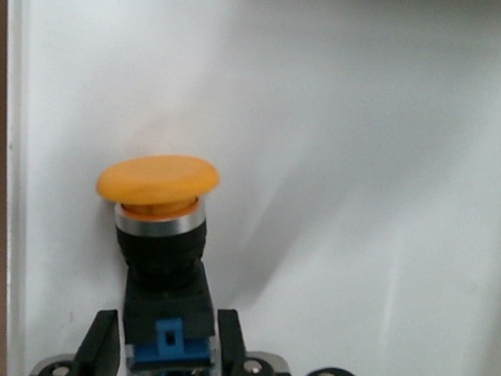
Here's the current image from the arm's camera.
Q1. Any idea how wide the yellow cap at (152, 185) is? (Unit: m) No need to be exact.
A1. 0.04 metres.

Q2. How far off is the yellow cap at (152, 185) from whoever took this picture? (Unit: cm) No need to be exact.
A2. 12 centimetres.

